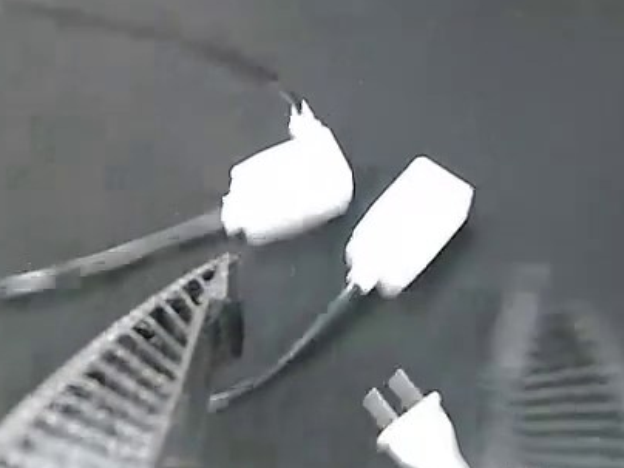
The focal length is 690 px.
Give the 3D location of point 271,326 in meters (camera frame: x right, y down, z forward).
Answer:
(-0.018, 0.041, 0.311)

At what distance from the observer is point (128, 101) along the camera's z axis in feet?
1.230

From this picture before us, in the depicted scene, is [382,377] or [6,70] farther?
[6,70]

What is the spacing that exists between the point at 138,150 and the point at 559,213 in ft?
0.692

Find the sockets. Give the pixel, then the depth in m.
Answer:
(289, 192), 0.322 m

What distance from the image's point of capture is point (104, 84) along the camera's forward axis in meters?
0.382

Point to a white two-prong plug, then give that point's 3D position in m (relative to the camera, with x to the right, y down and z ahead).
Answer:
(419, 430), at (0.042, 0.077, 0.279)

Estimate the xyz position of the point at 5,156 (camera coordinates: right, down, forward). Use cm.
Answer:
(-16.0, -4.1, 36.4)

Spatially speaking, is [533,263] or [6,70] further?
[6,70]

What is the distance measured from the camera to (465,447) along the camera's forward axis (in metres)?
0.278

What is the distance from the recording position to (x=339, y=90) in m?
0.363

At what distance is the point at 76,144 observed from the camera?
0.366m

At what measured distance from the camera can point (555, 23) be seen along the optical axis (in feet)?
1.209

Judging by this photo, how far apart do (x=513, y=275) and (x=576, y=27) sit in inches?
5.90

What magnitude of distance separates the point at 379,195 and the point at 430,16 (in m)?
0.118

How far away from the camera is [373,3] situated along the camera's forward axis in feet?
1.275

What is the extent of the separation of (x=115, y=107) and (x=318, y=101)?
0.363 feet

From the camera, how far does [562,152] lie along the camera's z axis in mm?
334
